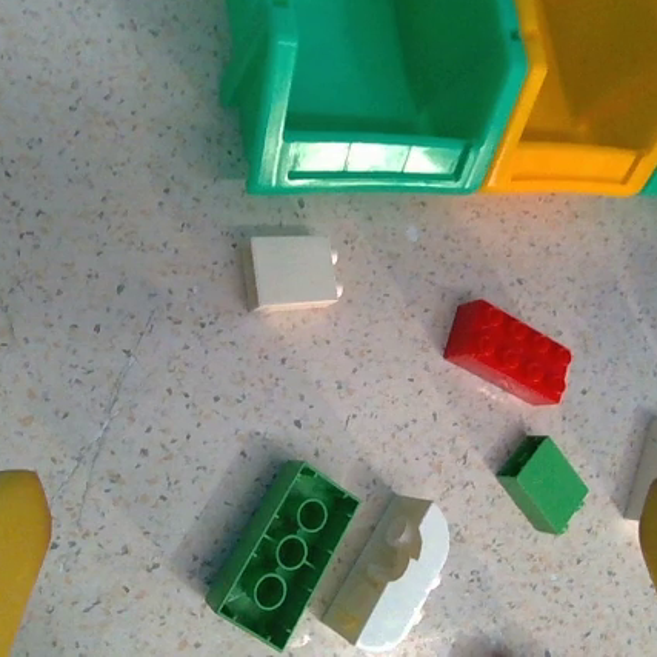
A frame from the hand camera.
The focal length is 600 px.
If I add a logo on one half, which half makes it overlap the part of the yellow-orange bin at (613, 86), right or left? Right.
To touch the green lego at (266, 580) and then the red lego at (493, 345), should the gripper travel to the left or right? Right.
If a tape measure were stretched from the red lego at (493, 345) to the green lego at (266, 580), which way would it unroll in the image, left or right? Left.
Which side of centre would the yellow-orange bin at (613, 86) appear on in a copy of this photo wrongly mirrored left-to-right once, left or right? Left.
